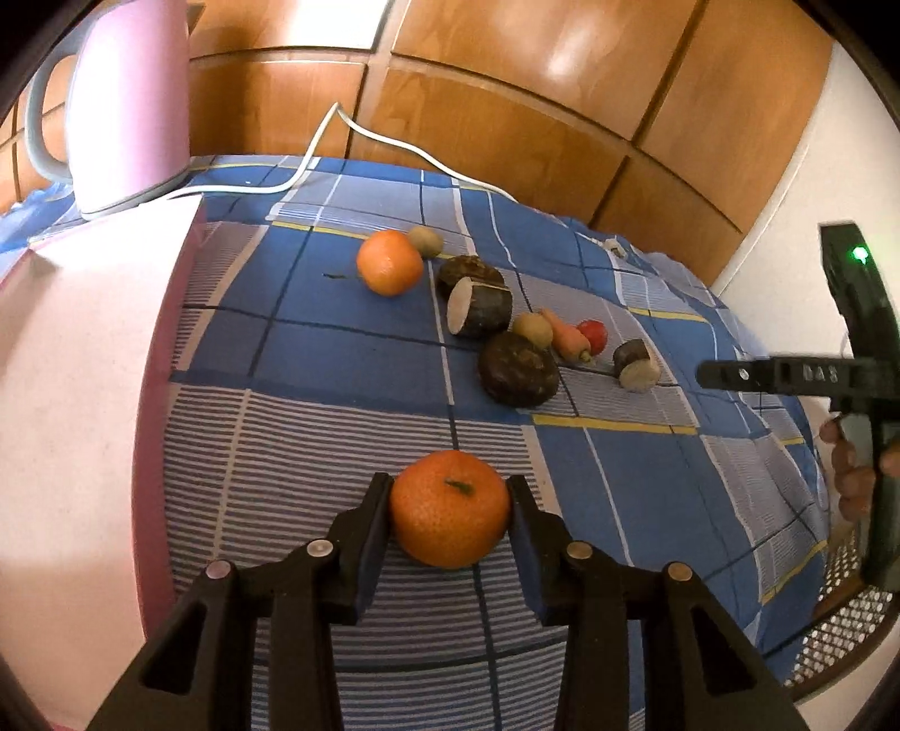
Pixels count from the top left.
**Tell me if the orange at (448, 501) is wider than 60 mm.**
no

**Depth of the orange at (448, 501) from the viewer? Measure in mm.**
93 mm

